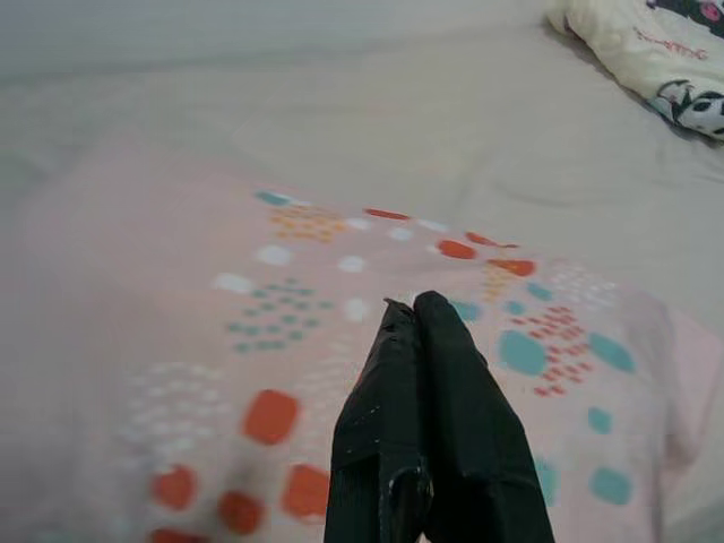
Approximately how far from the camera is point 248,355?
27.8 centimetres

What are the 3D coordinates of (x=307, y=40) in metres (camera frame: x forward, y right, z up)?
(0.844, -0.113, 0.427)

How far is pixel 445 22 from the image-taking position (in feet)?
2.941

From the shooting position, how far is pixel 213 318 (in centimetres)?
29.2

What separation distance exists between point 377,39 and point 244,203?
0.652m

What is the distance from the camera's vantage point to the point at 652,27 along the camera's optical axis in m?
0.853

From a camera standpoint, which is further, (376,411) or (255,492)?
(255,492)

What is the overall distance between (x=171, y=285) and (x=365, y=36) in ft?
2.411

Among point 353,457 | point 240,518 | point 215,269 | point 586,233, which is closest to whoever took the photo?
point 353,457

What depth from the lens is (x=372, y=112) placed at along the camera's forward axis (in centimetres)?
76.4

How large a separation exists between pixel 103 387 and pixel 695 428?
1.606 ft

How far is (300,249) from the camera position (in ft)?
1.102

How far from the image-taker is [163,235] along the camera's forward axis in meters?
0.336

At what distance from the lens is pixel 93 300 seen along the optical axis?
30.2cm

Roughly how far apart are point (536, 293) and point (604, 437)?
0.102 meters

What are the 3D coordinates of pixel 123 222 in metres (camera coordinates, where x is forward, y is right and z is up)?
(0.345, -0.184, 0.037)

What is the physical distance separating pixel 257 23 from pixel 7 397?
2.415 ft

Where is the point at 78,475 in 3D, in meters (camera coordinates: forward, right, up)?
(0.255, -0.162, -0.114)

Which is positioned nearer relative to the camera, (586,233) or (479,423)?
(479,423)

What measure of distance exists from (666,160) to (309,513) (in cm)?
75.3

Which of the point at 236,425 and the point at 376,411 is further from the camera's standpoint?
the point at 236,425

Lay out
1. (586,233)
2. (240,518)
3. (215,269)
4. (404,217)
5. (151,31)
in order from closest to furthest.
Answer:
(240,518) < (215,269) < (404,217) < (586,233) < (151,31)

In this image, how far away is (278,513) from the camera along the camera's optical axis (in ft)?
0.789
